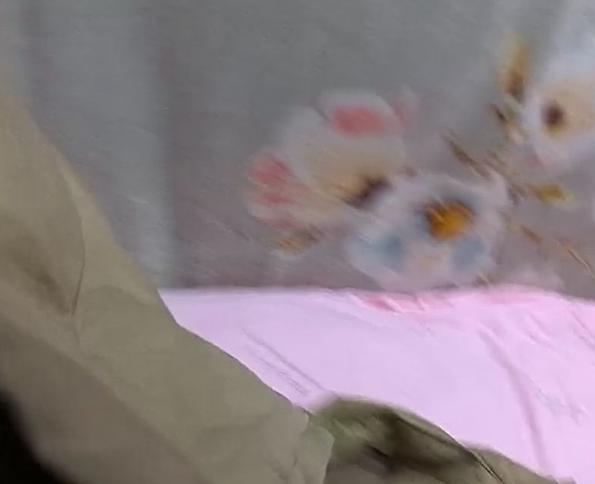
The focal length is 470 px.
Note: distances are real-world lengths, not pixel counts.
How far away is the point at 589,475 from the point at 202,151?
1.799ft

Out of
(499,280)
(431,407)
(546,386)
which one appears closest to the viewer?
(431,407)

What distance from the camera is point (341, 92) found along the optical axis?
1.559ft

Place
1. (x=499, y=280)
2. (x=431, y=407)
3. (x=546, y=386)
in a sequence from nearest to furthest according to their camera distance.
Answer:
(x=431, y=407)
(x=546, y=386)
(x=499, y=280)

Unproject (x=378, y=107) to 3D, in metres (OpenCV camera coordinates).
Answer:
(0.087, -0.148, 0.489)

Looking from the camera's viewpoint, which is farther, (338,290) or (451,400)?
(338,290)

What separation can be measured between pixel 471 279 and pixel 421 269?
88mm

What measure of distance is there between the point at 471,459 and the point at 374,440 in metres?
0.086

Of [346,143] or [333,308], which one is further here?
[333,308]

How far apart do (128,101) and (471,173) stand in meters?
0.398

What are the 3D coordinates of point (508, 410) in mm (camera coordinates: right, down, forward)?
(247, 182, 476)

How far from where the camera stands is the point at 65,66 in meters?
0.410

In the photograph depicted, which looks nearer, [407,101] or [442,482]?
[442,482]

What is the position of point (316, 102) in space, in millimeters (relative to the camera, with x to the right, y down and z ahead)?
(21, -147, 478)

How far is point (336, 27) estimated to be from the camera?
43.5cm

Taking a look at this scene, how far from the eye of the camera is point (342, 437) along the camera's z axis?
367mm

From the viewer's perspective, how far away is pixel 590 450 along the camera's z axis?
0.427 m

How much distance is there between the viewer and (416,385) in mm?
490

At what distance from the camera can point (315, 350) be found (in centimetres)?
50.5

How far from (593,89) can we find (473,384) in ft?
1.343

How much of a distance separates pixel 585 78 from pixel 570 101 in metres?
0.040

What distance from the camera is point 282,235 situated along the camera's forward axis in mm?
569

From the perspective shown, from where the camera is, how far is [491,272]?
649 mm
